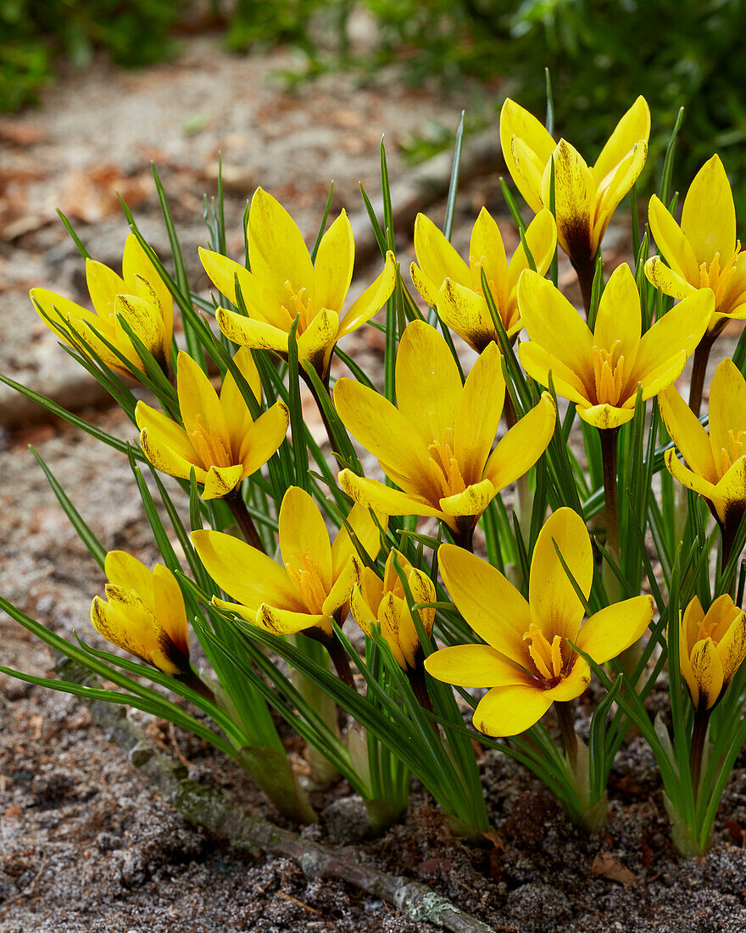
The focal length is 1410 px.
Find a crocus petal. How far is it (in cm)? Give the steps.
Position in the image: (479, 414)
Opposite edges: (466, 482), (492, 343)
Span in pixels = sqrt((492 - 466)^2 + (482 - 343)^2) = 141 px
True span: about 3.5 cm
Distance = focal length * true span / span in pixels = 1410 * 3.5 / 141 = 35.0 cm
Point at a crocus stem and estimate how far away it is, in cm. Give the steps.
Position in the image: (611, 488)
Opposite edges: (608, 427), (617, 562)
Span in pixels = sqrt((617 - 608)^2 + (562 - 427)^2) = 135 px
True span: about 3.6 cm
Distance = focal length * true span / span in pixels = 1410 * 3.6 / 135 = 37.6 cm
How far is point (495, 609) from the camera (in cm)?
34.6
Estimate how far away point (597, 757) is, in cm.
38.5
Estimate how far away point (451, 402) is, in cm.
35.5
